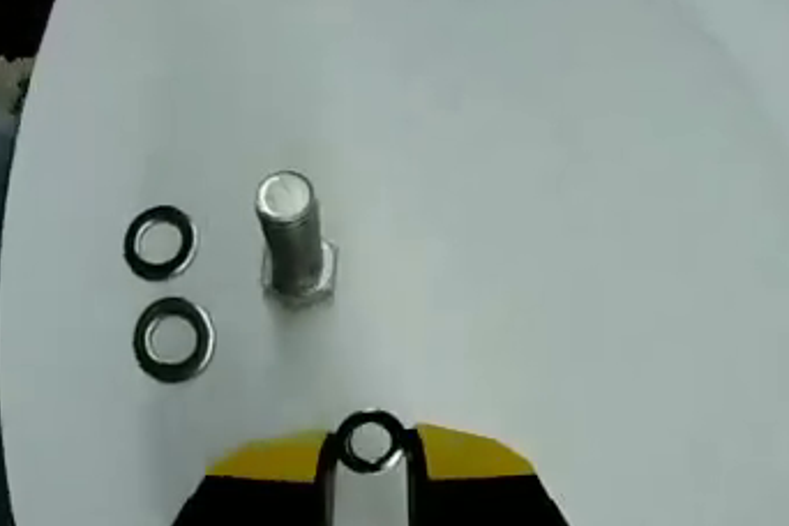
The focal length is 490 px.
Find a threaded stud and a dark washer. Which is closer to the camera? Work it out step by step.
Threaded stud: at (291, 236), depth ≈ 15.8 cm
Dark washer: at (162, 241), depth ≈ 21.7 cm
Compare the depths: 15.8 < 21.7
Closer: threaded stud
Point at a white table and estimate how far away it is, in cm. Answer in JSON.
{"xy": [568, 123], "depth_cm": 25.7}
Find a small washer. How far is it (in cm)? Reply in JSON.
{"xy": [370, 444], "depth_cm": 17.9}
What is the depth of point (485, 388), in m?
0.192
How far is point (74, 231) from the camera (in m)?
0.218
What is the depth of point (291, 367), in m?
0.194
